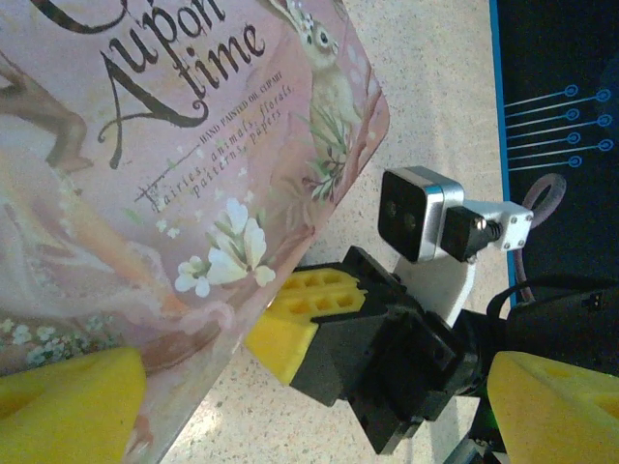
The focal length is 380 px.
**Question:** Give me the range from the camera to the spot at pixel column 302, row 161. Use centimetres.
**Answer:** 15.0

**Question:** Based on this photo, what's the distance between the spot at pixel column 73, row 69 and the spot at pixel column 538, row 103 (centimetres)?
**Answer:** 69.7

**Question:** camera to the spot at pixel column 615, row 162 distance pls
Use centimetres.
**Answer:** 55.3

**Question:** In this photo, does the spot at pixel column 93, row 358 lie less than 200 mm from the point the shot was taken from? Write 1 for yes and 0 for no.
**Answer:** 1

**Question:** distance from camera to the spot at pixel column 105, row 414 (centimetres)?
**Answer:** 7.8

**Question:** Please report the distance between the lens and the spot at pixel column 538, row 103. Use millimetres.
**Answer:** 612

